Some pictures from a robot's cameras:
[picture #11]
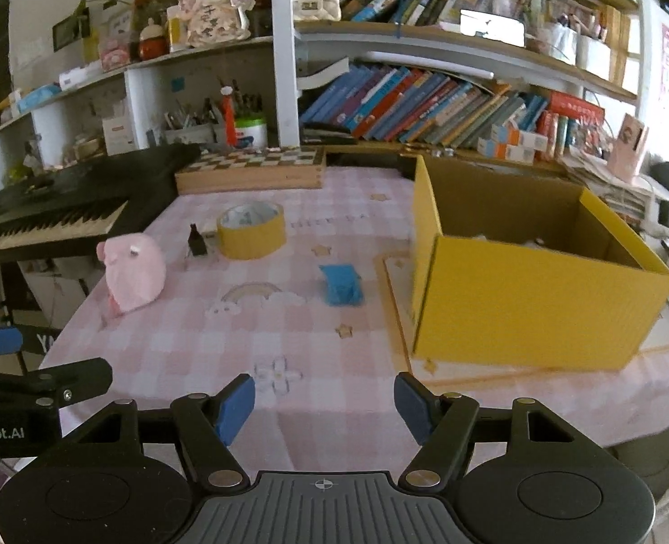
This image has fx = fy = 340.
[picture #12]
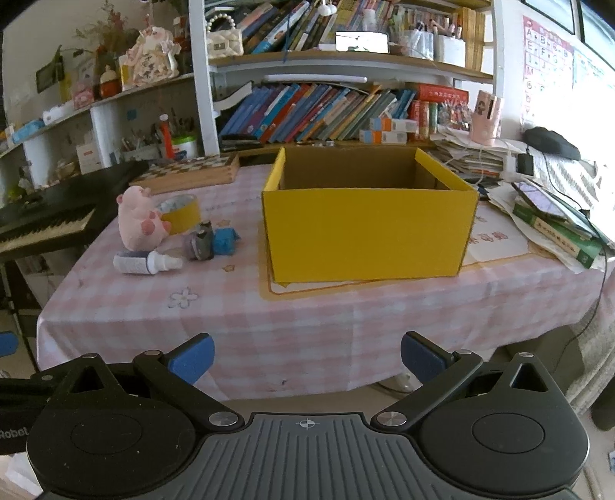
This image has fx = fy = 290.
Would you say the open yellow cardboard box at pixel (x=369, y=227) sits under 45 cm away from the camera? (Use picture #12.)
Yes.

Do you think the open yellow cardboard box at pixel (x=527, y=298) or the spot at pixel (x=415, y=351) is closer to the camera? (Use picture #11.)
open yellow cardboard box at pixel (x=527, y=298)

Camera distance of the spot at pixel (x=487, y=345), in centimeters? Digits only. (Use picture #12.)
43.1

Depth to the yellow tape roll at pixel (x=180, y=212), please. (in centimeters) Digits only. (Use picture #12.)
46.1

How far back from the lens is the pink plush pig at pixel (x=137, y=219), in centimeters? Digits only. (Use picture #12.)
38.0

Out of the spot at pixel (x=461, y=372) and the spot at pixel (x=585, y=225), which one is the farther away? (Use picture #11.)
spot at pixel (x=585, y=225)

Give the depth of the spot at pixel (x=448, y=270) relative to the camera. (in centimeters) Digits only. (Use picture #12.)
34.1

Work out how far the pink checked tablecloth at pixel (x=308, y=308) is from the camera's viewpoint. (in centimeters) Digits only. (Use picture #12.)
32.0

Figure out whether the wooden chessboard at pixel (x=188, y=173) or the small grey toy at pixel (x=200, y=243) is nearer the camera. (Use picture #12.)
small grey toy

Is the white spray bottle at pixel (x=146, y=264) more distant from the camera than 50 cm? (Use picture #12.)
No.

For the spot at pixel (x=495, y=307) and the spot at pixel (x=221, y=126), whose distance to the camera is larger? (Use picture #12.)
spot at pixel (x=221, y=126)

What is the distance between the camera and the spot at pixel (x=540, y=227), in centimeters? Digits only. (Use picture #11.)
39.9

